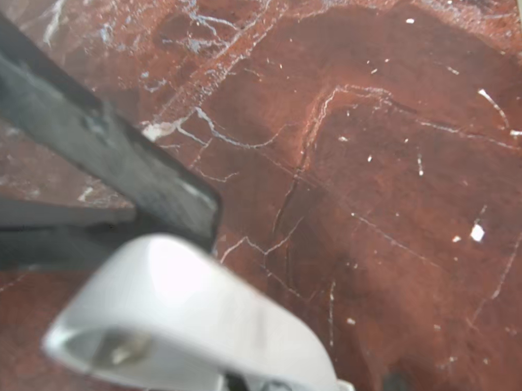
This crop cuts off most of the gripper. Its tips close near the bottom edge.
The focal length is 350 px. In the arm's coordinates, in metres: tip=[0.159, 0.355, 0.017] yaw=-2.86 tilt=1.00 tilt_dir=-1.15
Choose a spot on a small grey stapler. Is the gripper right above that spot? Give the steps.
Small grey stapler: pixel (190, 307)
Going straight down, the gripper lands at: (300, 390)
Error right in the image: about -0.003 m
Error up in the image: about 0.009 m
Image right, in the arm's axes = (cos(yaw), sin(yaw)) = (cos(-2.86), sin(-2.86)) = (-0.961, -0.278)
Image up, in the arm's axes = (-sin(yaw), cos(yaw)) = (0.278, -0.961)
Move = error right * image right + error up * image up = -0.003 * (-0.961, -0.278) + 0.009 * (0.278, -0.961) = (0.005, -0.008) m
Goal = tip + move = (0.159, 0.355) + (0.005, -0.008) = (0.164, 0.347) m
Length of the move = sqrt(0.005^2 + (-0.008)^2) = 0.009 m
Lined up (within 0.02 m)? 0.009 < 0.02, so yes
